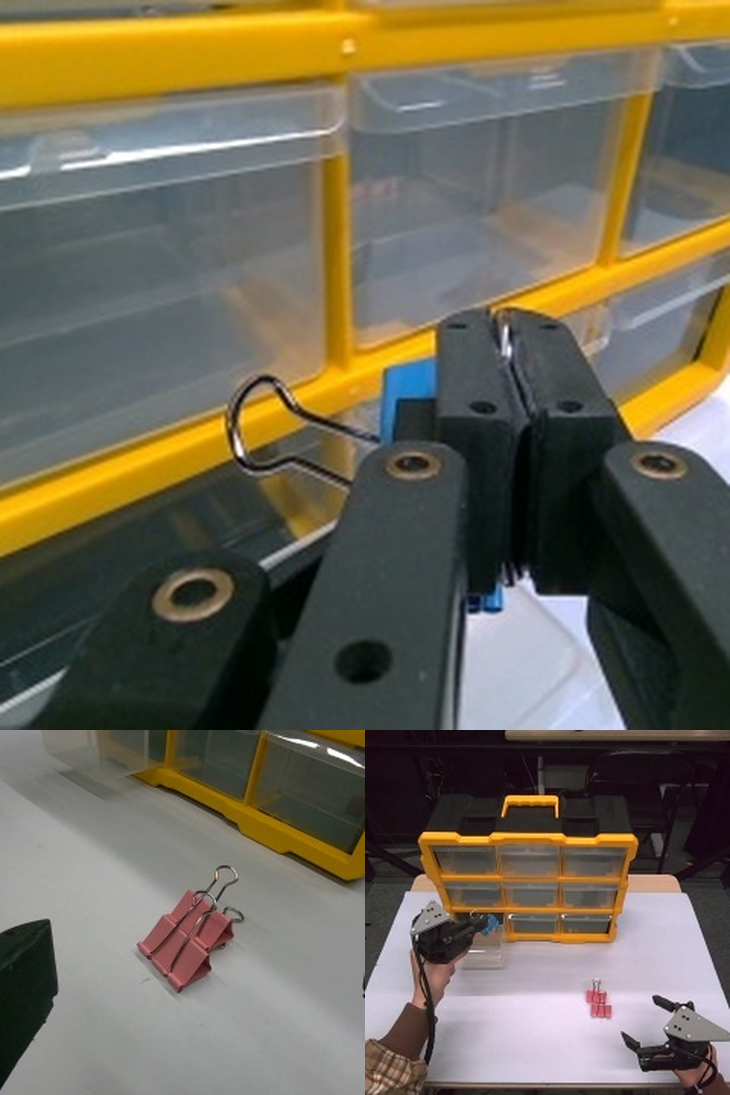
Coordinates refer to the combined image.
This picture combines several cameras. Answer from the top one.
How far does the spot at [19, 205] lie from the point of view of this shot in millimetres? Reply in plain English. I'd say 124 mm.
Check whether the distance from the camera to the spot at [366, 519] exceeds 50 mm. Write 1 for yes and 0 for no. 1
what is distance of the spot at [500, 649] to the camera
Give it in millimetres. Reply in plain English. Maybe 252 mm.
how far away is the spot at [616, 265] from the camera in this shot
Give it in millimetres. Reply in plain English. Around 257 mm.
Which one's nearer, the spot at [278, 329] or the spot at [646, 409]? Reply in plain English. The spot at [278, 329].
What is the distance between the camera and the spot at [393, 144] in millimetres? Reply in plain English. 172 mm or so.
